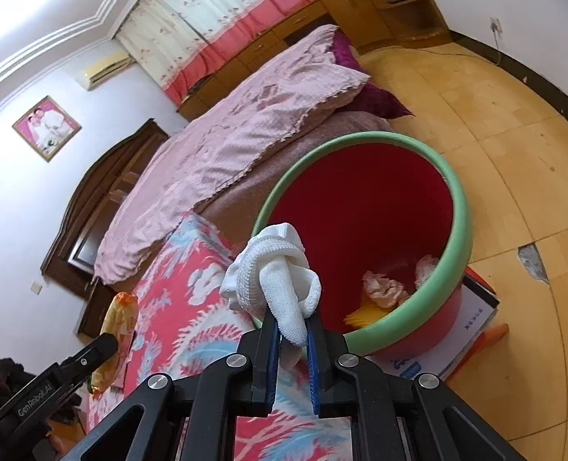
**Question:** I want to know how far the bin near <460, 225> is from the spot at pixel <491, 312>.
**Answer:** 9.7 in

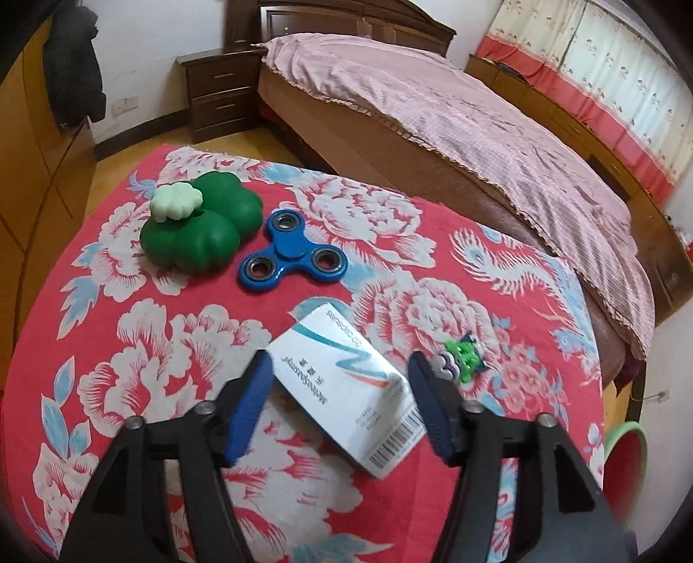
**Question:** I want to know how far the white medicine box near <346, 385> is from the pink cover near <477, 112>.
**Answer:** 47.4 in

